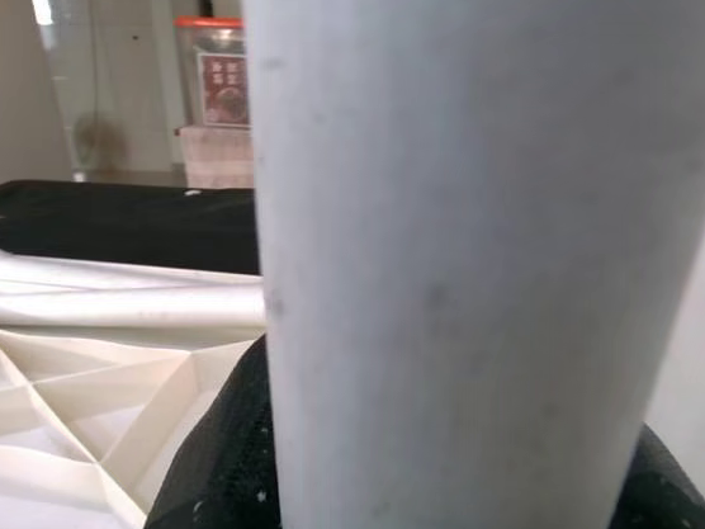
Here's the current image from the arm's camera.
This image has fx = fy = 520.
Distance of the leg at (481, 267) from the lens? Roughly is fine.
About 5 centimetres

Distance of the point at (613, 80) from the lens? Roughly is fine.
About 4 centimetres

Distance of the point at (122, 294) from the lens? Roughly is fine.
About 51 centimetres

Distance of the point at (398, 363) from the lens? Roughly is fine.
About 5 centimetres

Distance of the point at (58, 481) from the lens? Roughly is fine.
About 31 centimetres

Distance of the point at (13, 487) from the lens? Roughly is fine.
About 31 centimetres

